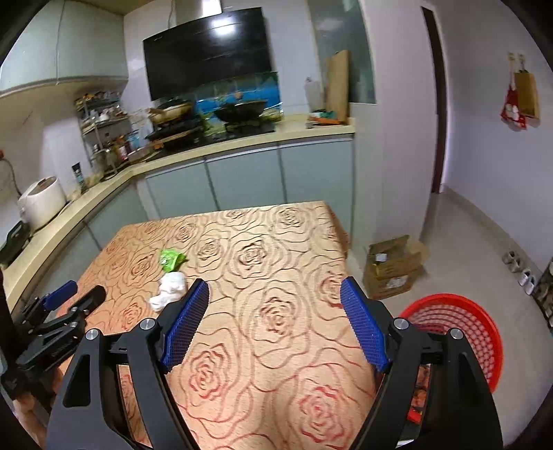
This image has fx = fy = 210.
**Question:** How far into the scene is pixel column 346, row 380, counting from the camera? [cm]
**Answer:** 18.1

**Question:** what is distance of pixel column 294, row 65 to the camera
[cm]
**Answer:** 115.0

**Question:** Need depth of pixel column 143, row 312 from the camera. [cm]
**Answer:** 29.4

